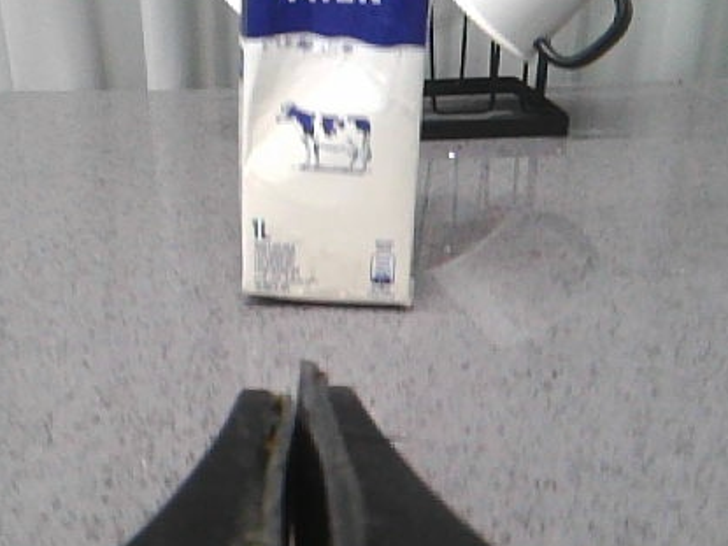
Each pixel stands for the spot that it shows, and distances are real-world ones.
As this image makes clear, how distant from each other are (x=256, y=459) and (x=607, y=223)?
1.320 ft

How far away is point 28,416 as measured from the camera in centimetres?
29.8

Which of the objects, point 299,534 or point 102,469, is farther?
point 102,469

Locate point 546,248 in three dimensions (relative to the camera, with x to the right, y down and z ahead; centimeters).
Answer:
(9.1, -1.2, 43.9)

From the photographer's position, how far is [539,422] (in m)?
0.302

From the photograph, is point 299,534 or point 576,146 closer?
point 299,534

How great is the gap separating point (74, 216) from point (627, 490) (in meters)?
0.331

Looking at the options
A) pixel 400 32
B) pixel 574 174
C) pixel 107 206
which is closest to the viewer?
pixel 400 32

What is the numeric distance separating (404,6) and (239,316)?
14.5cm

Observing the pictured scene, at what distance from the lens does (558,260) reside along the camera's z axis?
42.6cm

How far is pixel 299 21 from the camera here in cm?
32.6

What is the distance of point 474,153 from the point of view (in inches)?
23.06

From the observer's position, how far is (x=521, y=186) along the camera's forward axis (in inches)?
20.63

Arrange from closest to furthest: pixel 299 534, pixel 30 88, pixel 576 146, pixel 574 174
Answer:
pixel 299 534 → pixel 574 174 → pixel 576 146 → pixel 30 88

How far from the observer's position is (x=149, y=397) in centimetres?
31.0

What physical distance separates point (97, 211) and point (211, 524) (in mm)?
431

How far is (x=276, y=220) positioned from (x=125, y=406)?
0.100 metres

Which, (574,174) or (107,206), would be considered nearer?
(107,206)

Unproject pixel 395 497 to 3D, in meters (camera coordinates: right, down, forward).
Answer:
(0.003, 0.022, 0.087)

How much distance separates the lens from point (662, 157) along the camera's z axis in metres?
0.578

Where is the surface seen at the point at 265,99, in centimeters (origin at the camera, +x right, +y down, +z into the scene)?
(-3.9, -6.9, 33.8)

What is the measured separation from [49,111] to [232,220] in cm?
30.2

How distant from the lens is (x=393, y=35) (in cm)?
32.6
